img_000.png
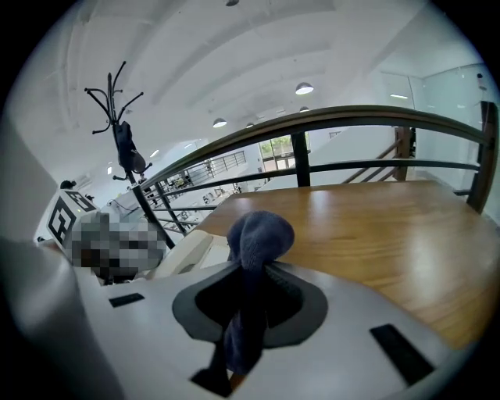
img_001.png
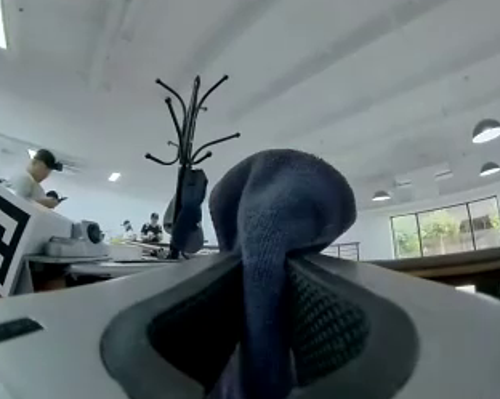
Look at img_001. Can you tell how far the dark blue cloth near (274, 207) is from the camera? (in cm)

about 10.8 cm

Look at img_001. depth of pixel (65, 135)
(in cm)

about 554.5 cm

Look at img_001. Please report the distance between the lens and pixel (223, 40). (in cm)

about 351.6 cm

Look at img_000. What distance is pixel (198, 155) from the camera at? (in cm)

about 67.0 cm

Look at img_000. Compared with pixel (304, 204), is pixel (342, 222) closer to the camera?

yes

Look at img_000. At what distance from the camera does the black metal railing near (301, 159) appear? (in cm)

about 48.5 cm

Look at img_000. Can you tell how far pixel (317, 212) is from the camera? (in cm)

about 31.2 cm

